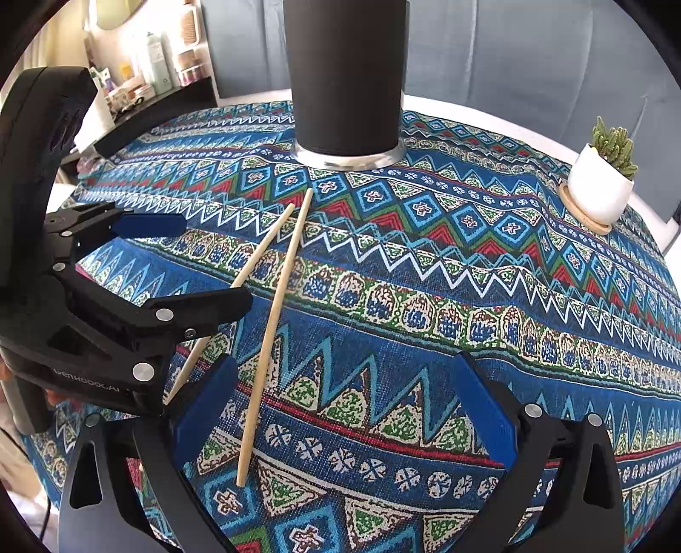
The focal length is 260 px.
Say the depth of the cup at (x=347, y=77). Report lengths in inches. about 5.9 in
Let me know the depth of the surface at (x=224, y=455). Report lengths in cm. about 8.9 cm
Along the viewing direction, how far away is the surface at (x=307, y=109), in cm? about 18.5 cm
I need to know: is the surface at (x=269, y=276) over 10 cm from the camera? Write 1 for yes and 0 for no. 1
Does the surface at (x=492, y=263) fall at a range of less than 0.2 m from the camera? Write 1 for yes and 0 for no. 1
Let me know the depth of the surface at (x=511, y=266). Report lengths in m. about 0.138 m
